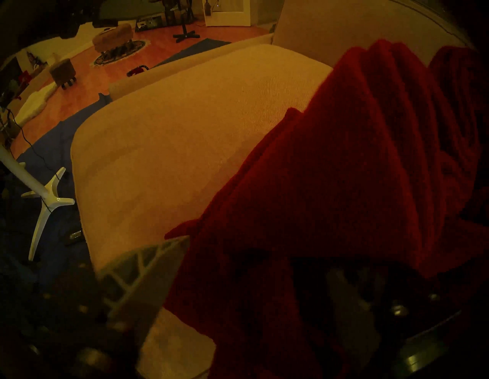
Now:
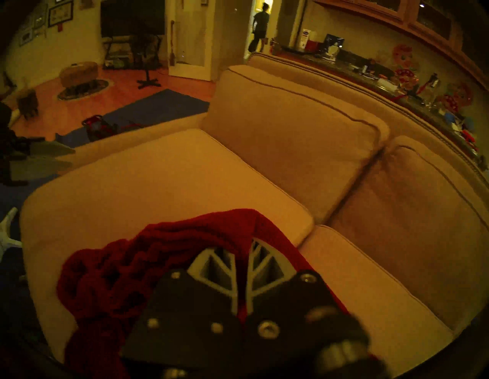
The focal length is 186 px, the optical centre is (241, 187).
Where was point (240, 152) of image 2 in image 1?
[330, 60]
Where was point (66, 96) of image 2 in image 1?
[103, 61]
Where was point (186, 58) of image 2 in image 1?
[222, 6]
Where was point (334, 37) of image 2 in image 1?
out of view
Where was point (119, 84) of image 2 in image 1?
[155, 42]
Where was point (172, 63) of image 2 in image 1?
[208, 13]
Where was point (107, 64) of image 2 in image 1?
[140, 26]
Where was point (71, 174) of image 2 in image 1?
[133, 91]
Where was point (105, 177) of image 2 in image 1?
[176, 86]
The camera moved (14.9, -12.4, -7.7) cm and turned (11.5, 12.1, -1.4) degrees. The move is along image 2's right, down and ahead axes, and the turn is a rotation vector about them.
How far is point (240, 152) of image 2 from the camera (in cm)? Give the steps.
Same point in image 1: (330, 60)
Lens distortion: too large to triangulate
Estimated depth ≈ 64.5 cm
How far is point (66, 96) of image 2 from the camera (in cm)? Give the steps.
Same point in image 1: (103, 61)
Lens distortion: too large to triangulate
Estimated depth ≈ 228.6 cm
